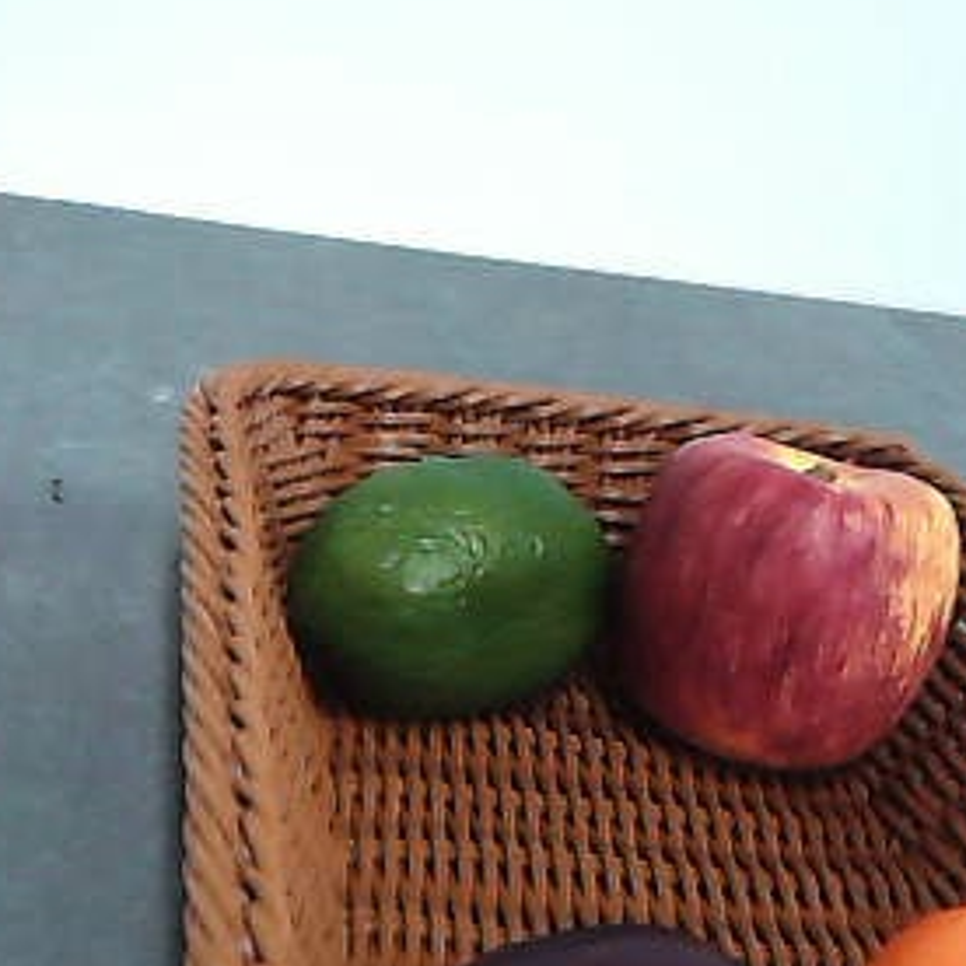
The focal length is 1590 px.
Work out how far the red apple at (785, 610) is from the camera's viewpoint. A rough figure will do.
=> 13 inches
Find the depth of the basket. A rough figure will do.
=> 13 inches
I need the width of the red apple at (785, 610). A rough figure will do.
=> 3 inches
